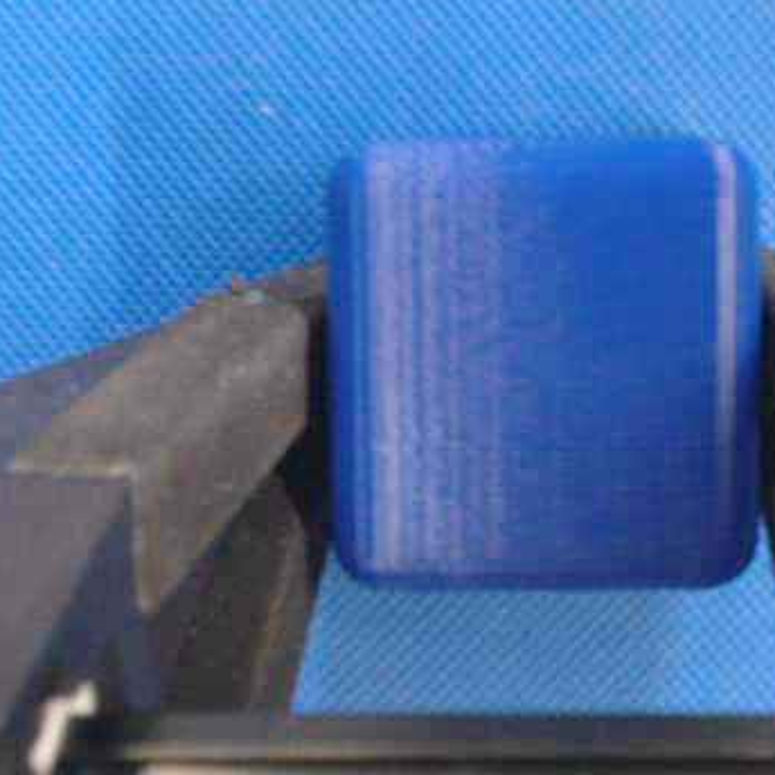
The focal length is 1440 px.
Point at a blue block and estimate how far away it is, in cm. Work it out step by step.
Position in the image: (544, 361)
Endpoints: (543, 144), (550, 587)
Span in pixels = √((550 − 543)² + (587 − 144)²) = 443 px
Physical span ≈ 4.0 cm
Distance = focal length × physical span / span in pixels = 1440 × 4.0 / 443 = 13.0 cm
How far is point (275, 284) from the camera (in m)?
0.142
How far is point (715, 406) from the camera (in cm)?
12.9
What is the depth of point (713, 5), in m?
0.169
